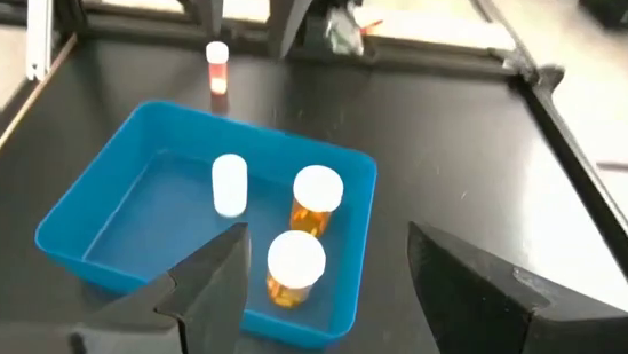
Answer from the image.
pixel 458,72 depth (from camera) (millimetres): 617
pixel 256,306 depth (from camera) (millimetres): 330
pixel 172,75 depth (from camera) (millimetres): 511
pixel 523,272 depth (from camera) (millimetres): 74
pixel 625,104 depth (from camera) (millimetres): 2257
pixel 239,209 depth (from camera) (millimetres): 380
